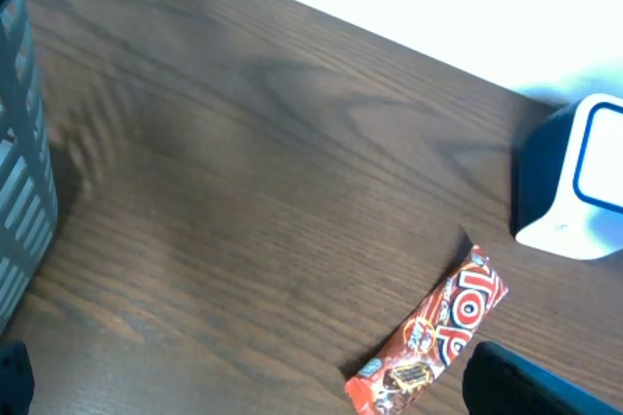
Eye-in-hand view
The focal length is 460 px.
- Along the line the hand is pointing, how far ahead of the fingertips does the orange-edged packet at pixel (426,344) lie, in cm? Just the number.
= 19.4
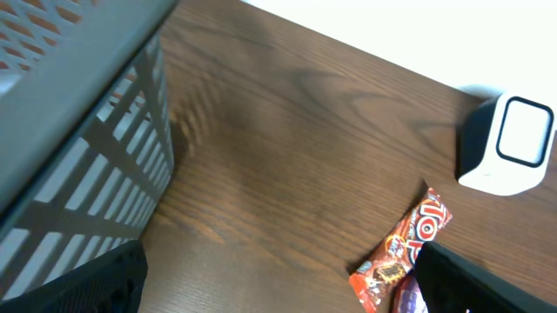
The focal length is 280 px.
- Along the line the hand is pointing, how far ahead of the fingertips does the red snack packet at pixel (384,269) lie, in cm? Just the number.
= 16.4
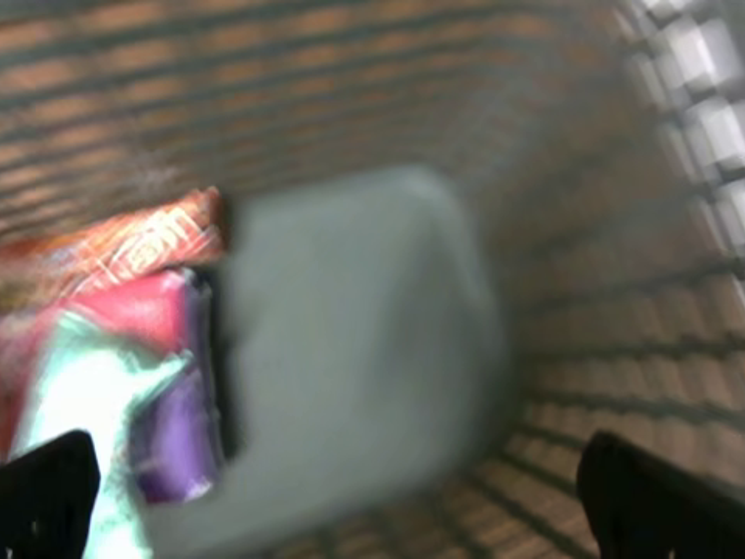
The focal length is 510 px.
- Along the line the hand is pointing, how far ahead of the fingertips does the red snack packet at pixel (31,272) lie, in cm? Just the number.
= 20.6
